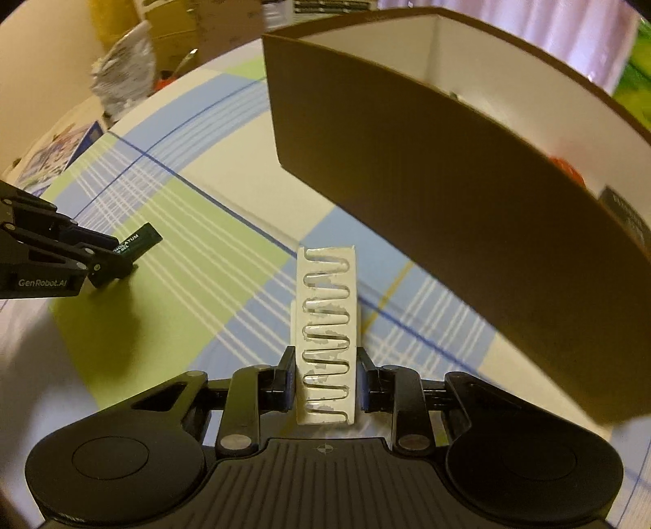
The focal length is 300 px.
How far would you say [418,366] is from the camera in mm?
169

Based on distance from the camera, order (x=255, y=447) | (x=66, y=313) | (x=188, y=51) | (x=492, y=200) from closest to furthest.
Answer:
(x=255, y=447) < (x=492, y=200) < (x=66, y=313) < (x=188, y=51)

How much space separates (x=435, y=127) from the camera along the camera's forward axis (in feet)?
0.354

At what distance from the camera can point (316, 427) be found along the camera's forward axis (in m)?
0.138

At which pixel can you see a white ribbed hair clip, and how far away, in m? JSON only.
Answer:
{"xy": [327, 321], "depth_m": 0.125}

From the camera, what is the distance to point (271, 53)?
0.452 ft

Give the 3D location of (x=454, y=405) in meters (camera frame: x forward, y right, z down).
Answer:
(0.075, 0.036, 0.035)

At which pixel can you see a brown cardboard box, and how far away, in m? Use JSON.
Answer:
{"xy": [447, 212], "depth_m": 0.137}

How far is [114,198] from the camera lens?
23.4cm

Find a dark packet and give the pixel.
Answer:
(625, 214)

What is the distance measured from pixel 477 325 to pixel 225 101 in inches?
13.43

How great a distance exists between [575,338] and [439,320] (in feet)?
0.289

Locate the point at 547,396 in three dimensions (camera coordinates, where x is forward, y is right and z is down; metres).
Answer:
(0.154, 0.151, 0.077)

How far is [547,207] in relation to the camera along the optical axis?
9.2cm

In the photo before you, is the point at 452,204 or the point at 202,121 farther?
the point at 202,121

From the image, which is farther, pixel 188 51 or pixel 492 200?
pixel 188 51

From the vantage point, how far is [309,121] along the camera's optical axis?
164 mm

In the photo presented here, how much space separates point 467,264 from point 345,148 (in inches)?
3.65

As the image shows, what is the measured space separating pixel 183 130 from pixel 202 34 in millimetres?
801

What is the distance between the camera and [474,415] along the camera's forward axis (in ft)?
0.208
